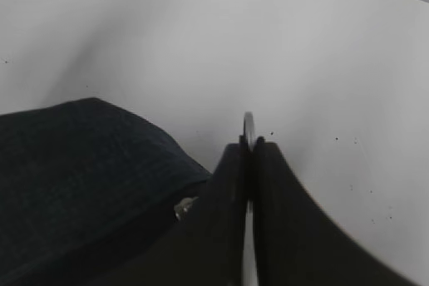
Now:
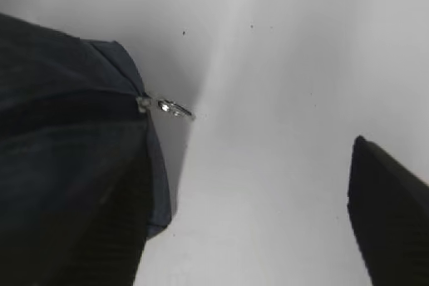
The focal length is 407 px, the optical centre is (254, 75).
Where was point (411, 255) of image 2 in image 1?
on the gripper
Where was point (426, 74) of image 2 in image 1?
out of view
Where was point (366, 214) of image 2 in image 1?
on the gripper
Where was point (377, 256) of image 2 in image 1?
on the gripper
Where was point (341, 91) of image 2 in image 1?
[415, 210]
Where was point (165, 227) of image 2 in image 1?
out of view
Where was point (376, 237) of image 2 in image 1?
on the gripper
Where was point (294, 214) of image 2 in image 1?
out of view
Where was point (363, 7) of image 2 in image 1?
out of view
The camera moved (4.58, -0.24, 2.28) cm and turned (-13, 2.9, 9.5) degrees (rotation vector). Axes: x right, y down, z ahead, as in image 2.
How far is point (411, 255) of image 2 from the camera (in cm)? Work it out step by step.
In image 1: it moves with the camera, so can't triangulate
Depth by eye ≈ 8.1 cm
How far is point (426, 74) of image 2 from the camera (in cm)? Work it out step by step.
In image 1: out of view, so can't triangulate
Depth by eye ≈ 28.5 cm
